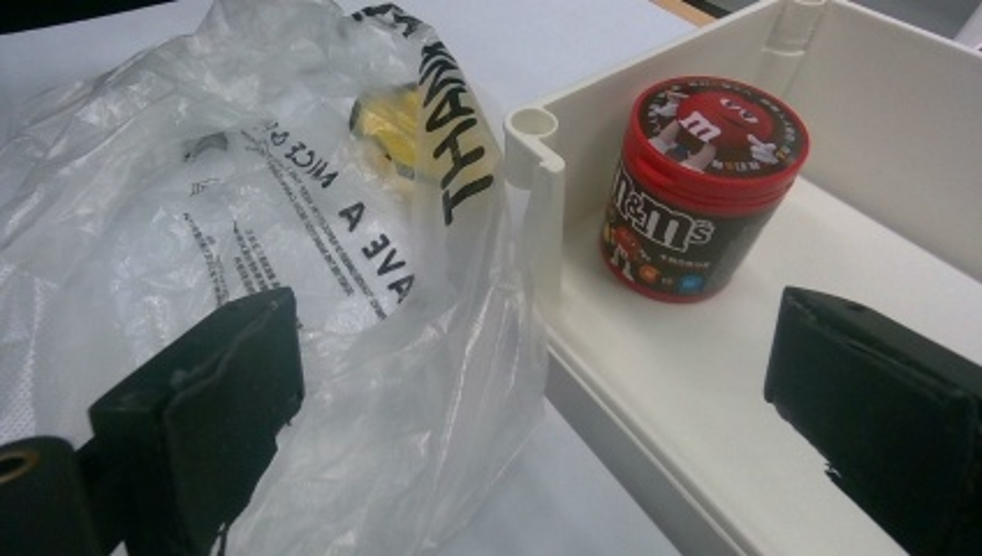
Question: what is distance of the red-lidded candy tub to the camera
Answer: About 17.3 cm

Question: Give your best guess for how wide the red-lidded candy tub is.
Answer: About 5.9 cm

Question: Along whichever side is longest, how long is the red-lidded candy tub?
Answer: About 9.3 cm

